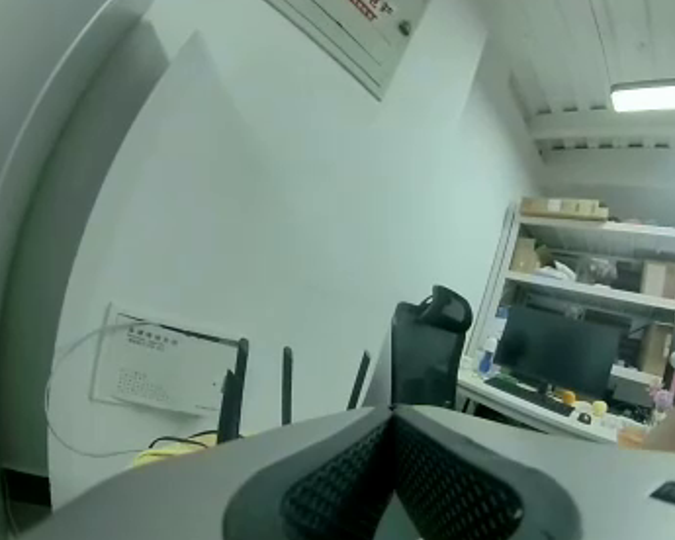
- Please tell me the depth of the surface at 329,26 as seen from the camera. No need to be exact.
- Depth: 68 cm.
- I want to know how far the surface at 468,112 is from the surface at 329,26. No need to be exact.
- Estimated: 108 cm.
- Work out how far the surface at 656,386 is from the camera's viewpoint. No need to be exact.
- About 76 cm.
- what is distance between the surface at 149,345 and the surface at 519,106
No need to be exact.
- Estimated: 261 cm.
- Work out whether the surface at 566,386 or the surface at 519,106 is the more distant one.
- The farther one is the surface at 519,106.
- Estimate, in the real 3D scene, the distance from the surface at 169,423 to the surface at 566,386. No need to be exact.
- Roughly 161 cm.
